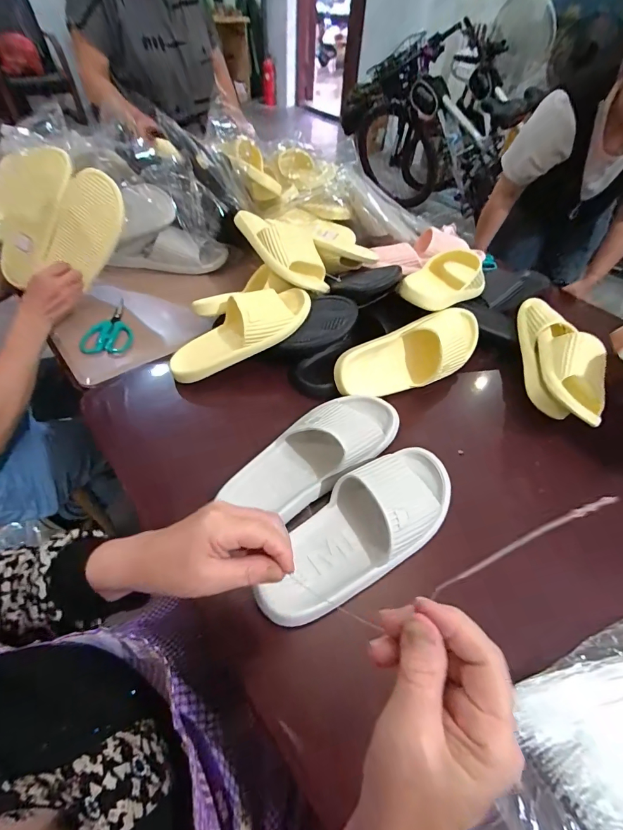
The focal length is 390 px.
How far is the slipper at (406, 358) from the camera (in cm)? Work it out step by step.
Edges: (337, 388), (478, 327)
Physical span parallel to the image plane ≈ 25.0 cm
Span in the image = √((478 − 337)² + (388 − 327)²) = 154 px
Distance = focal length × physical span / span in the image = 390 × 25.0 / 154 = 63.3 cm
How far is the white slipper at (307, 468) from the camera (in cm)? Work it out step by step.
Edges: (239, 506), (383, 399)
Physical span parallel to the image plane ≈ 24.3 cm
Span in the image = √((383 − 239)² + (506 − 399)²) = 179 px
Distance = focal length × physical span / span in the image = 390 × 24.3 / 179 = 52.9 cm
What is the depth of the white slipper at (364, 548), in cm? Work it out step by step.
Edges: (258, 605), (445, 467)
Physical span parallel to the image plane ≈ 27.5 cm
Span in the image = √((445 − 258)² + (605 − 467)²) = 232 px
Distance = focal length × physical span / span in the image = 390 × 27.5 / 232 = 46.2 cm
